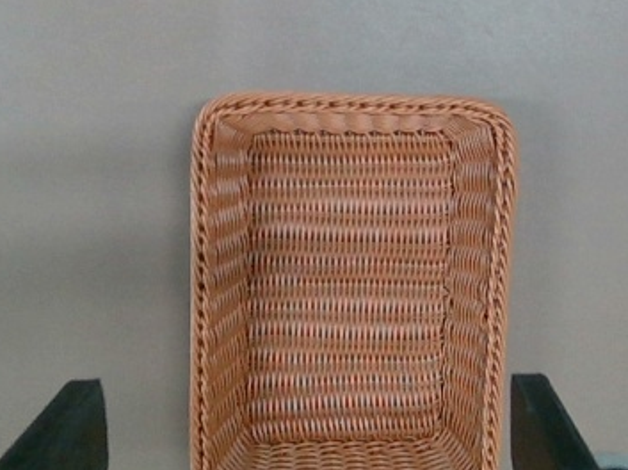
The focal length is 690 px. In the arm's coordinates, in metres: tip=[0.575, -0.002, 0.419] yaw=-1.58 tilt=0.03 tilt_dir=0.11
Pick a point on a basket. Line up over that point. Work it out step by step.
Basket: pixel (353, 216)
Spot straight below the gripper: (338, 164)
Error right in the picture ≈ 0.011 m
Error up in the picture ≈ -0.044 m
Picture right, in the arm's axes = (cos(yaw), sin(yaw)) = (cos(-1.58), sin(-1.58)) = (-0.009, -1.000)
Picture up, in the arm's axes = (-sin(yaw), cos(yaw)) = (1.000, -0.009)
Move = error right · picture right + error up · picture up = 0.011 · (-0.009, -1.000) + (-0.044) · (1.000, -0.009) = (-0.044, -0.011) m
Target = tip + move = (0.575, -0.002) + (-0.044, -0.011) = (0.531, -0.013) m
Distance to move = √((-0.044)² + (-0.011)²) = 0.045 m
Lined up already (within 0.02 m)? 0.045 ≥ 0.02, so no
